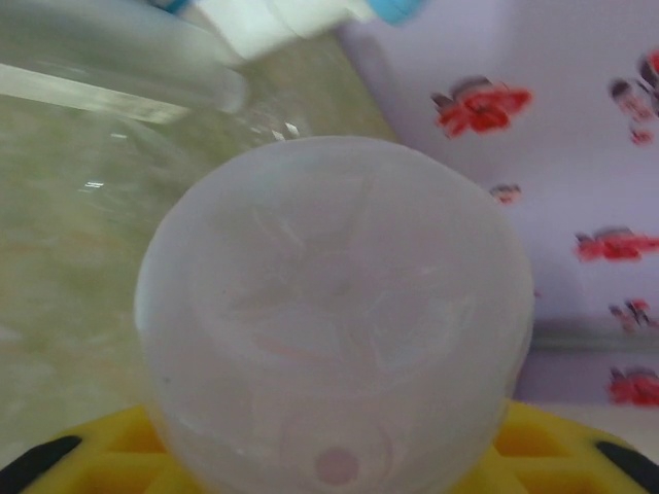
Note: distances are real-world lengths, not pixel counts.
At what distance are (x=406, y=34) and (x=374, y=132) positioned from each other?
117 mm

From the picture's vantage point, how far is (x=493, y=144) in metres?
0.55

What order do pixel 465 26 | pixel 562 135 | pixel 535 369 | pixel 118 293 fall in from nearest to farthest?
pixel 118 293
pixel 465 26
pixel 562 135
pixel 535 369

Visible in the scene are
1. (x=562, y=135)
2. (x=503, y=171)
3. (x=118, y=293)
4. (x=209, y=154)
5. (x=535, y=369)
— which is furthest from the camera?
(x=535, y=369)

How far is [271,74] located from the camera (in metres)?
0.38

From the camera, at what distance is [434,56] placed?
48.1 centimetres

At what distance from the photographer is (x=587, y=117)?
487mm

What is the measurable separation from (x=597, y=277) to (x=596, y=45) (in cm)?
42.9

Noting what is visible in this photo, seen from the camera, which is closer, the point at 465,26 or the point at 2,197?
the point at 2,197

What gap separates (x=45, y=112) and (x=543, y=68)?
0.48 m

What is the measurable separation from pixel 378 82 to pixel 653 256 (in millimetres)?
511

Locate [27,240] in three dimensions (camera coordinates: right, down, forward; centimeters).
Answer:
(-16.3, -0.3, 21.6)

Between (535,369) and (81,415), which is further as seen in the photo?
(535,369)

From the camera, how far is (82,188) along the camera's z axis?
0.24 metres

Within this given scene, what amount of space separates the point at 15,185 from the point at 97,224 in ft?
0.15

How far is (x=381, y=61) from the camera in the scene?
0.51m

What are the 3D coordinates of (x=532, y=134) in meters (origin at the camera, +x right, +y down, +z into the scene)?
(0.265, -0.147, 0.525)

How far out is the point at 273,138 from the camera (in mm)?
374

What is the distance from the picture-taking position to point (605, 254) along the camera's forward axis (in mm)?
654

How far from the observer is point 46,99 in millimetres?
217

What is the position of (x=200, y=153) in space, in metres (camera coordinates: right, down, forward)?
(-0.099, -0.071, 0.309)

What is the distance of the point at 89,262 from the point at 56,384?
0.07 m

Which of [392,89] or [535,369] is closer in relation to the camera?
[392,89]
